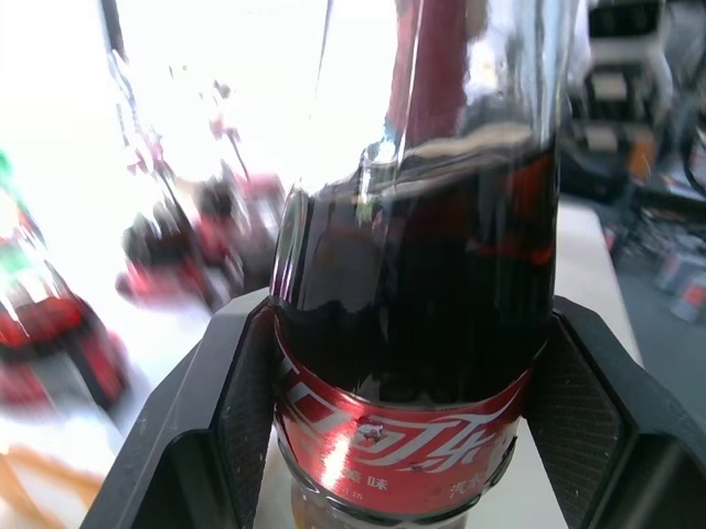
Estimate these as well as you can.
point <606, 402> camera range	6.1 cm
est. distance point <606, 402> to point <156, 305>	27.3 cm
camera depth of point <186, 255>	27.2 cm
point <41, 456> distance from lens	18.6 cm
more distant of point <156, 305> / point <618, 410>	Point <156, 305>
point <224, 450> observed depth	6.0 cm
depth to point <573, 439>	6.8 cm
